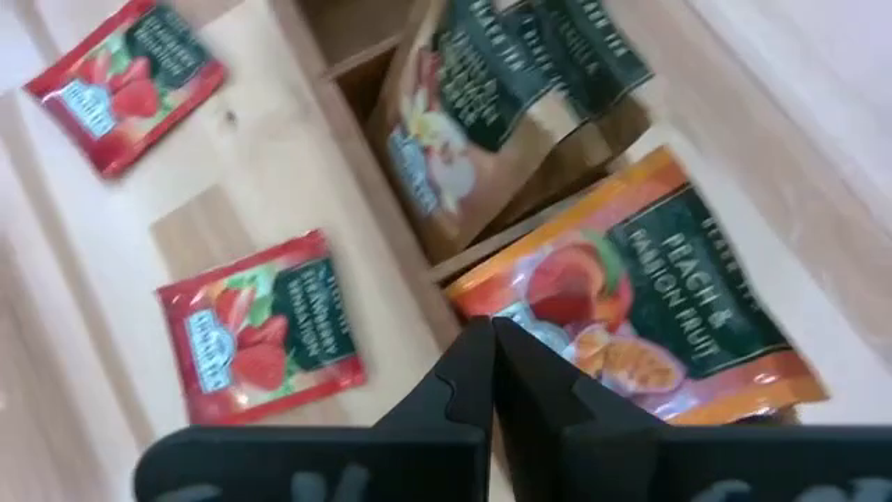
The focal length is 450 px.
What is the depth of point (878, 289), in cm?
16.9
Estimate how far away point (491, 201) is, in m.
0.136
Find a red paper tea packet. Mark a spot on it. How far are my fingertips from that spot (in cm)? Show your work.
Where the fingertips would meet: at (488, 332), depth ≈ 10.9 cm
Red paper tea packet: at (121, 88), depth ≈ 20.2 cm
Ahead = object depth − fingertip depth = 20.2 − 10.9 = 9.3 cm
Right of the fingertips ≈ -15.6 cm
Down from the fingertips ≈ -9.4 cm
Straight-line distance = √(ahead² + right² + down²) = √(9.3² + (-15.6)² + (-9.4)²) = 20.5 cm
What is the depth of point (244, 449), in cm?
3.6
